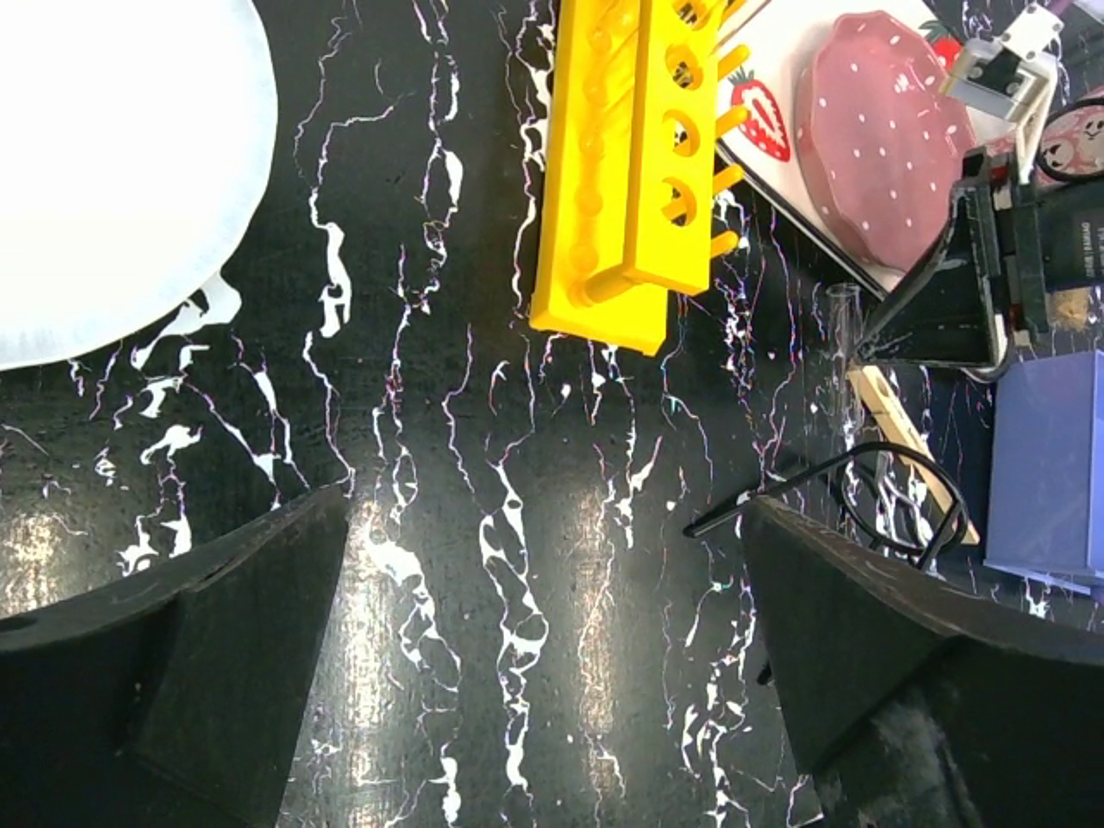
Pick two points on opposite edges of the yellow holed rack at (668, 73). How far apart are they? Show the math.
Physical span ≈ 9.8 cm
Opposite edges: (549, 163), (736, 181)
Span in the image = √((736 − 549)² + (181 − 163)²) = 188 px
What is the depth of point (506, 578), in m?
0.327
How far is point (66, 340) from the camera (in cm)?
21.8
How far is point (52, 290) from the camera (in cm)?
22.5
